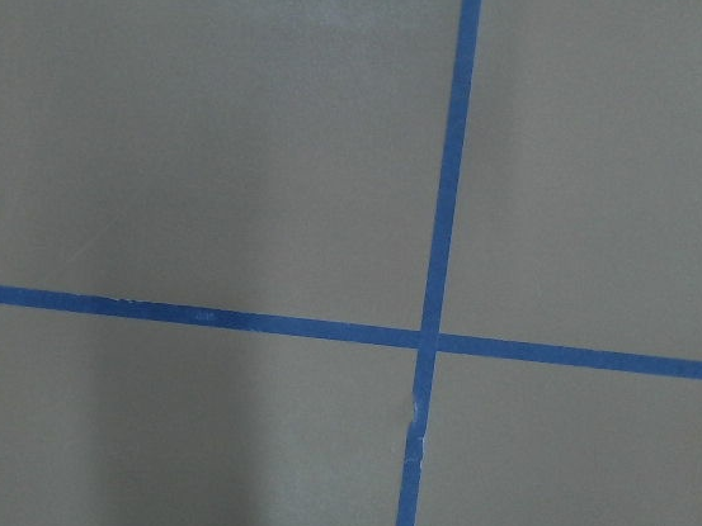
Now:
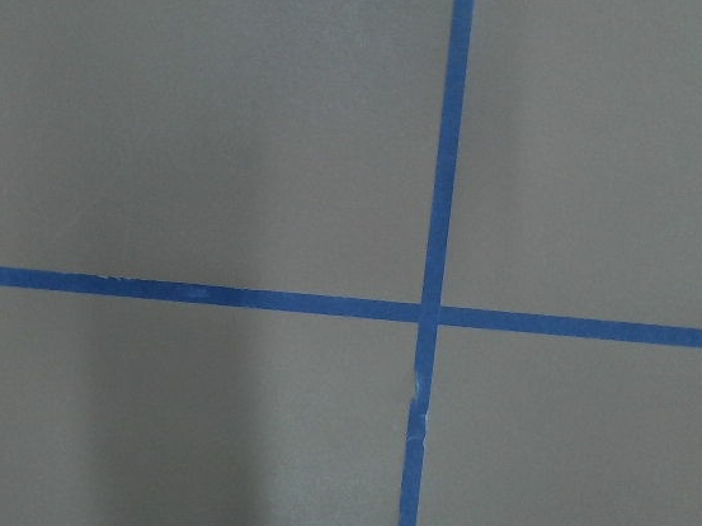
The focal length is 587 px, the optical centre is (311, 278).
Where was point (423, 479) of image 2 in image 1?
[419, 500]
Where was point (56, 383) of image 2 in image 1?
[66, 401]
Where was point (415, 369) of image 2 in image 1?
[414, 393]
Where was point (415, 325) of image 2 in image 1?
[414, 351]
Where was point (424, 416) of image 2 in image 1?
[422, 439]
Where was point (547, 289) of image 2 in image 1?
[542, 319]
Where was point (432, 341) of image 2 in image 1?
[430, 367]
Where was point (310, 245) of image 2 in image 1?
[315, 272]
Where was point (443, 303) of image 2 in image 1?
[442, 331]
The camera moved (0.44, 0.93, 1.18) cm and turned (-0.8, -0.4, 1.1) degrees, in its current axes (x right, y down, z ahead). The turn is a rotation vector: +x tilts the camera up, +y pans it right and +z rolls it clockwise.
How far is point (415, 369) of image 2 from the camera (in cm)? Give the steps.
Match in image 1: (414, 393)
Lens distortion: small
With the camera's turn undone = (414, 393) rotated by (0.8, 0.4, -1.1) degrees = (420, 383)
Parallax in y = 383 - 369 = 14 px
Pixels from centre = 383 - 278 = 105 px
Depth = (focal length * move down - pixels from centre * move ahead) / parallax = (587 * 0.93 - 105 * 1.18) / 14 = (545.91 - 123.9) / 14 = 422.01 / 14 = 30.1 cm
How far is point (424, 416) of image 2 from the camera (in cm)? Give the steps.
Match in image 1: (422, 439)
Lens distortion: small
With the camera's turn undone = (422, 439) rotated by (0.8, 0.4, -1.1) degrees = (429, 428)
Parallax in y = 428 - 416 = 12 px
Pixels from centre = 428 - 278 = 150 px
Depth = (focal length * move down - pixels from centre * move ahead) / parallax = (587 * 0.93 - 150 * 1.18) / 12 = (545.91 - 177) / 12 = 368.91 / 12 = 30.7 cm
